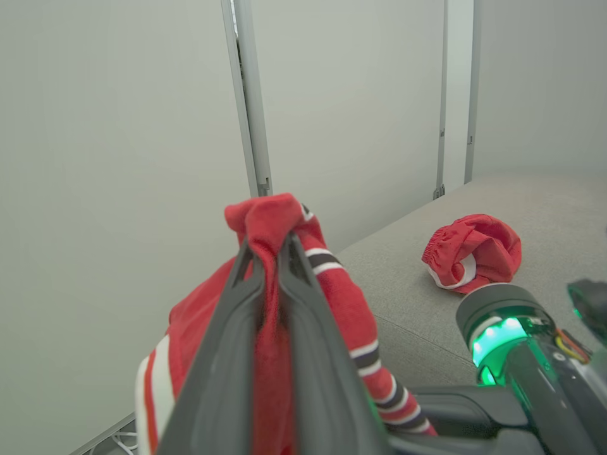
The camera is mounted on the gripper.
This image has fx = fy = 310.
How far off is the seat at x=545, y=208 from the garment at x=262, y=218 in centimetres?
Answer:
90.7
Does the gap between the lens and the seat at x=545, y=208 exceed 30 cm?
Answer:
Yes
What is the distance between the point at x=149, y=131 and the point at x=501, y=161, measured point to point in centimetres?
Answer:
130.8
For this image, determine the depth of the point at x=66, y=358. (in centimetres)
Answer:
56.0
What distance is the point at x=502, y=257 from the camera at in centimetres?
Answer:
47.6
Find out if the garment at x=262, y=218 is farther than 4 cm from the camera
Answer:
Yes
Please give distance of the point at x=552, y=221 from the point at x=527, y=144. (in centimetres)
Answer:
65.6
